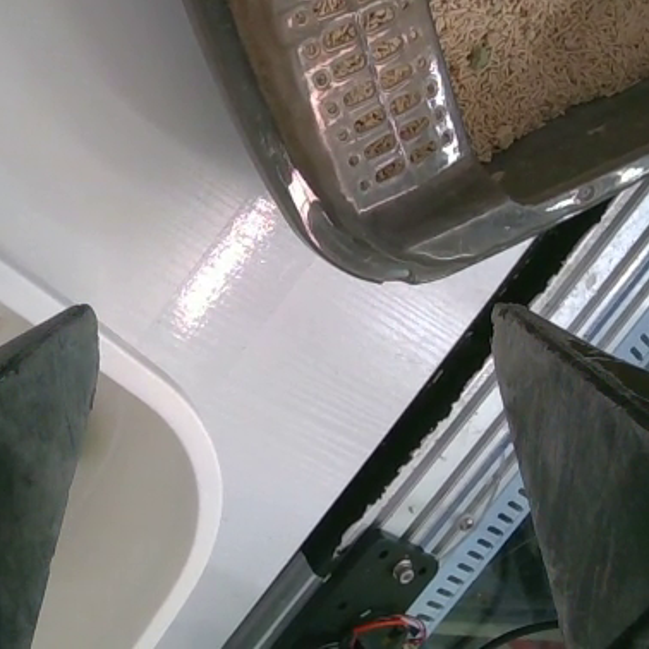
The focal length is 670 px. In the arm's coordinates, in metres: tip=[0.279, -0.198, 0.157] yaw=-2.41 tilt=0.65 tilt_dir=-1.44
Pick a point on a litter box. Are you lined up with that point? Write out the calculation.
Litter box: at (392, 210)
Where the gripper would land if lowered straight down: (160, 173)
Error right in the image ≈ 0.065 m
Error up in the image ≈ -0.004 m
Image right, in the arm's axes = (cos(yaw), sin(yaw)) = (cos(-2.41), sin(-2.41)) = (-0.744, -0.668)
Image up, in the arm's axes = (-sin(yaw), cos(yaw)) = (0.668, -0.744)
Move = error right × image right + error up × image up = 0.065 × (-0.744, -0.668) + (-0.004) × (0.668, -0.744) = (-0.051, -0.040) m
Target = tip + move = (0.279, -0.198) + (-0.051, -0.040) = (0.228, -0.238) m
Distance to move = √((-0.051)² + (-0.040)²) = 0.065 m
Lined up (within 0.02 m)? 0.065 ≥ 0.02, so no
